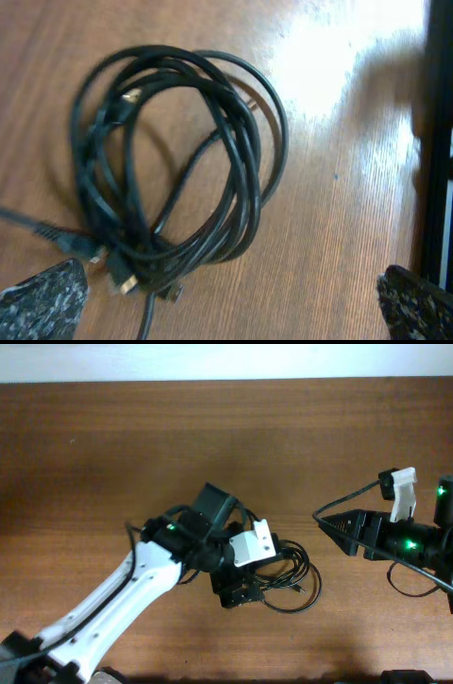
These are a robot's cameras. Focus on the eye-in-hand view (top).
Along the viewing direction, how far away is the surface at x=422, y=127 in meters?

0.273m

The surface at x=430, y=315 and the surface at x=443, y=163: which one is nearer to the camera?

The surface at x=430, y=315

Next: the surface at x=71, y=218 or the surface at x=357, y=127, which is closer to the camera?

The surface at x=71, y=218

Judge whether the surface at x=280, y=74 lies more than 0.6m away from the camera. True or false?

False

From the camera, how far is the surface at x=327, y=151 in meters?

0.253m

